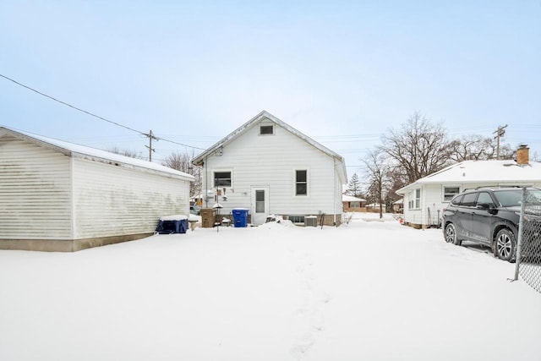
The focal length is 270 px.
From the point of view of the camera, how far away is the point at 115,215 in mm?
9859

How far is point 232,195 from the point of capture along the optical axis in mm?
15383

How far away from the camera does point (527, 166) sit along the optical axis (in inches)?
670

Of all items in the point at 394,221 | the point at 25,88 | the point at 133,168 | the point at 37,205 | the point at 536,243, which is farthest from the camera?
the point at 394,221

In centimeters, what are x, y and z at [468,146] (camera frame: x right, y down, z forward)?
(3096, -528, 4209)

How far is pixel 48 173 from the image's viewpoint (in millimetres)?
8602

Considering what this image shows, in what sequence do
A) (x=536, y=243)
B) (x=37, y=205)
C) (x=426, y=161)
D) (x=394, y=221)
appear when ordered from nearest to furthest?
1. (x=536, y=243)
2. (x=37, y=205)
3. (x=394, y=221)
4. (x=426, y=161)

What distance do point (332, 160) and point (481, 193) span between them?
7697 millimetres

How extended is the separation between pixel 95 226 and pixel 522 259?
11784mm

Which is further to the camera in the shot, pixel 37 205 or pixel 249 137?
pixel 249 137

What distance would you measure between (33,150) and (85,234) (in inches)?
128

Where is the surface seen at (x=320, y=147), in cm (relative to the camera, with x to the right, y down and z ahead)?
(272, -178, 1459)

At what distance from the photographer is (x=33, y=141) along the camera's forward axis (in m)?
8.39

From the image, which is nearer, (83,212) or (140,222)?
(83,212)

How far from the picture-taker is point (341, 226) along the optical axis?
17641mm

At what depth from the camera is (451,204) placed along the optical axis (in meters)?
9.01

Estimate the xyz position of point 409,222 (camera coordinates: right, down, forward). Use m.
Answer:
(10.87, 3.31, 21.08)

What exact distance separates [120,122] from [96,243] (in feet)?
253

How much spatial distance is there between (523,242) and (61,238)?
12168mm

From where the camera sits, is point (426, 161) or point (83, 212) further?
point (426, 161)

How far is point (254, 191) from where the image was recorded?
15188 mm

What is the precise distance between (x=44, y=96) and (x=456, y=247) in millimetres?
19662

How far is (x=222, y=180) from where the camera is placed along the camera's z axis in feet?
51.5
